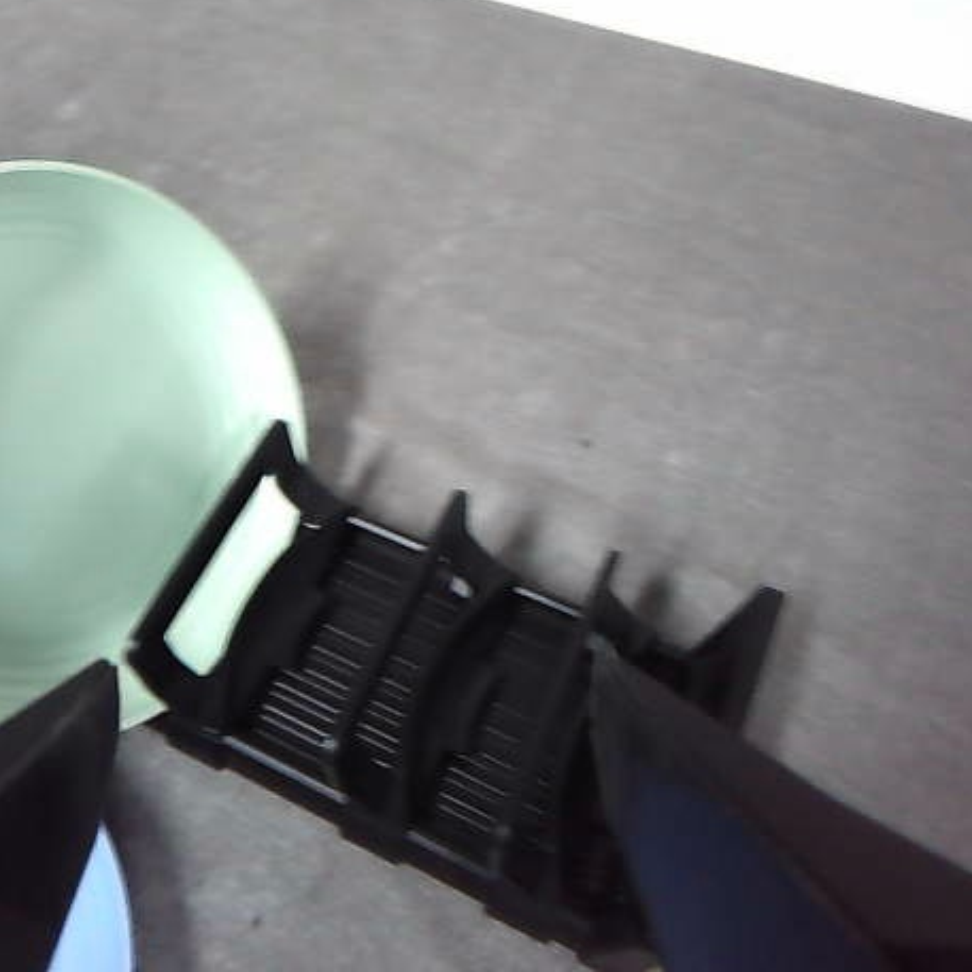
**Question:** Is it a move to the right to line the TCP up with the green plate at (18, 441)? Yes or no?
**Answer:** no

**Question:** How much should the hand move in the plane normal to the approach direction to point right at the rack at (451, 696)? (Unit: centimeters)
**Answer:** Shift 3.7 cm to the right and 14.2 cm down.

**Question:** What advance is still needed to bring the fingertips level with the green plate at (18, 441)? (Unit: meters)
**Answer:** The green plate at (18, 441) is 0.223 m ahead.

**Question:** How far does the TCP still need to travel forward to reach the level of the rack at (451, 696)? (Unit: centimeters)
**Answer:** Roughly 20.0 cm ahead of the tips.

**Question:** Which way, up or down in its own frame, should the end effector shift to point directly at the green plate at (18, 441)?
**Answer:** Go down.

